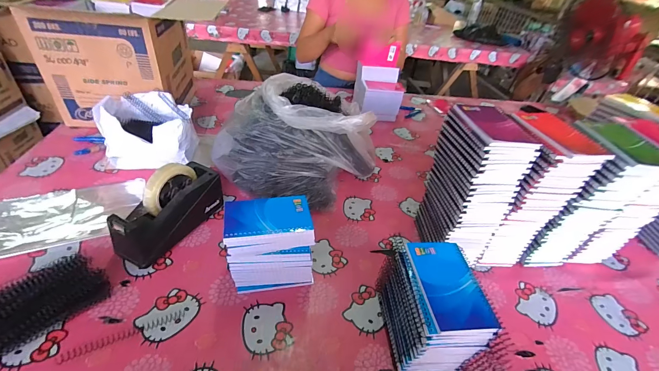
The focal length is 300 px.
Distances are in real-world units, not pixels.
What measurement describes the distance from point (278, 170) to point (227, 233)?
0.23 m

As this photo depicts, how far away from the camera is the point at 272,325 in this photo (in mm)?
485

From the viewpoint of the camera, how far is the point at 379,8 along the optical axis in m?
1.21

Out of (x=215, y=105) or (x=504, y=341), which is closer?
(x=504, y=341)

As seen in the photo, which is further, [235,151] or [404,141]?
[404,141]

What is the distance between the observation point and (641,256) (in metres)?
0.75

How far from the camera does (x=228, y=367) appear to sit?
432 mm

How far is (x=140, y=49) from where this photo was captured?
761 mm

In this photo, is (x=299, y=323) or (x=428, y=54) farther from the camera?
(x=428, y=54)

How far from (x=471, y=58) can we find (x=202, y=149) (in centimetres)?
225.3

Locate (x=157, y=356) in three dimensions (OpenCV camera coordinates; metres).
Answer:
(-0.246, 0.244, 0.434)

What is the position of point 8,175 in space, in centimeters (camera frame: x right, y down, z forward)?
(-72.8, -2.3, 68.9)

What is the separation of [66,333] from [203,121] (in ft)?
2.17

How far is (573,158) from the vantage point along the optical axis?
0.44 metres

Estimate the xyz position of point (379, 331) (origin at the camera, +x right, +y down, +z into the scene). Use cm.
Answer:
(8.2, 23.8, 49.7)

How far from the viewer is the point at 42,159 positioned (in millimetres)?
752

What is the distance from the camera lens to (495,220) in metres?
0.54

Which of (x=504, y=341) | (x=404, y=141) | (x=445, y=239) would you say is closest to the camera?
(x=504, y=341)

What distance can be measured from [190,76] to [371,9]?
0.74m

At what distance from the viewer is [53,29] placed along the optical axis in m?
0.72

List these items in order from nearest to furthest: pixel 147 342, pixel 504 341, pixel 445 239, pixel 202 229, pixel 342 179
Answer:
pixel 504 341 < pixel 147 342 < pixel 445 239 < pixel 202 229 < pixel 342 179

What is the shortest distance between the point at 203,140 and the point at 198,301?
1.733 ft

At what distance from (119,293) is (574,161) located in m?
0.74
